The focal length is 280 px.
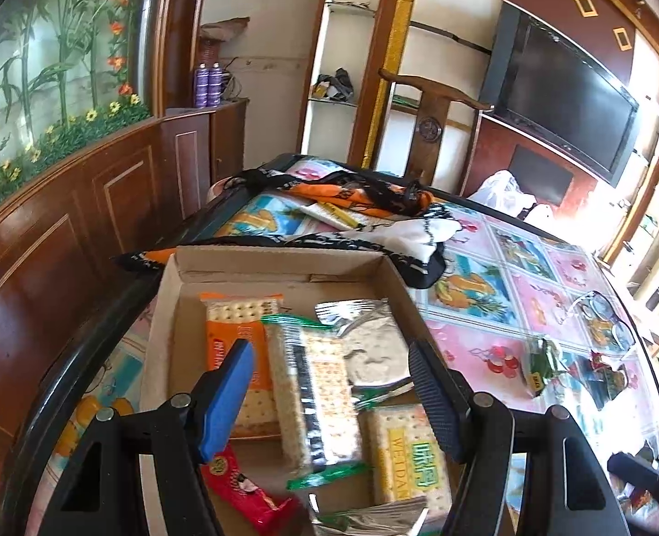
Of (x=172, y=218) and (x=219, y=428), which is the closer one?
(x=219, y=428)

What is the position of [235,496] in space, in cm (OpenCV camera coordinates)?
(-5.3, 12.7, 11.3)

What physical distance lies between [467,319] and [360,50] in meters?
1.384

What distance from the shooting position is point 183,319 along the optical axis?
213mm

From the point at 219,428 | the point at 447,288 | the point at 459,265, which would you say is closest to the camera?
the point at 219,428

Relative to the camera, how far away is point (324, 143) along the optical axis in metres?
1.409

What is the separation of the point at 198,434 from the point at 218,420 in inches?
0.41

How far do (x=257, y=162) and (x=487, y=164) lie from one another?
4.401ft

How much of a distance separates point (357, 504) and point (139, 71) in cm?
134.1

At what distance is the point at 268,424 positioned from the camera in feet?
0.495

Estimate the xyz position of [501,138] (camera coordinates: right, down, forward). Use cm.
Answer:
(94.8, -71.5, 123.0)

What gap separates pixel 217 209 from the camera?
364 millimetres

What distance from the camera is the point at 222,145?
126.1 centimetres

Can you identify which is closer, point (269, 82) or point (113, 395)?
point (113, 395)

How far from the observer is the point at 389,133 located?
53.04 inches

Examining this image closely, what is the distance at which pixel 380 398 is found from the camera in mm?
179

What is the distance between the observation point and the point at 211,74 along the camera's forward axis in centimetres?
99.4

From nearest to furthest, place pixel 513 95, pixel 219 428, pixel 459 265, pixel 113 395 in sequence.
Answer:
pixel 219 428 < pixel 113 395 < pixel 459 265 < pixel 513 95

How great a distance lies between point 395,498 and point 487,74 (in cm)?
152.3

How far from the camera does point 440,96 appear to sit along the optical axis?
839mm

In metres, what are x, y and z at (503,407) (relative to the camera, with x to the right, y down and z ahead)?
(0.052, 0.042, 0.065)

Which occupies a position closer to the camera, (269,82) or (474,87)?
(474,87)
